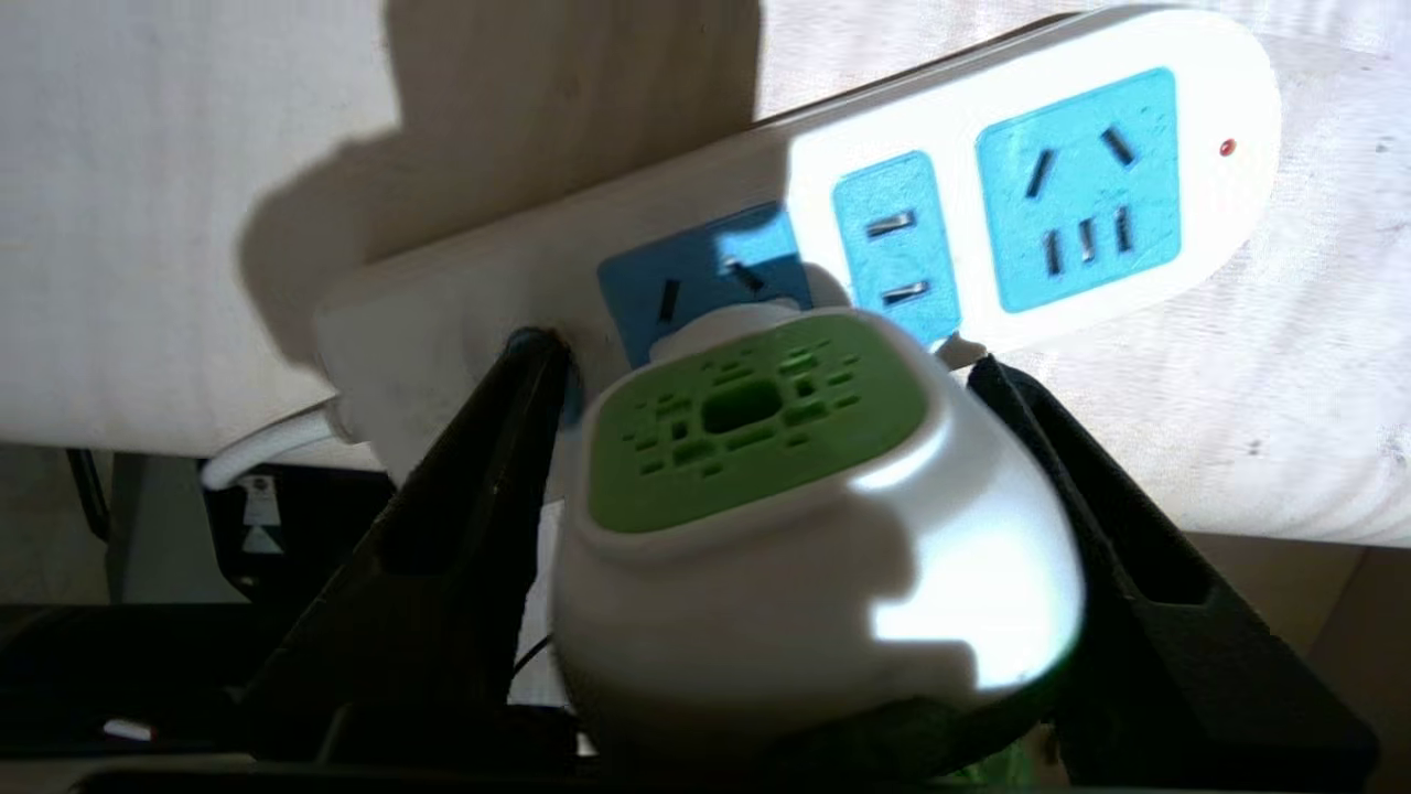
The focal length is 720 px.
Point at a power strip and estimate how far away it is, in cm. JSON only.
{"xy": [1021, 189], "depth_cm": 14.0}
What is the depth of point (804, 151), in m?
0.13
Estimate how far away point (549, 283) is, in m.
0.14
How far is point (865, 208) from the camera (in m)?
0.14
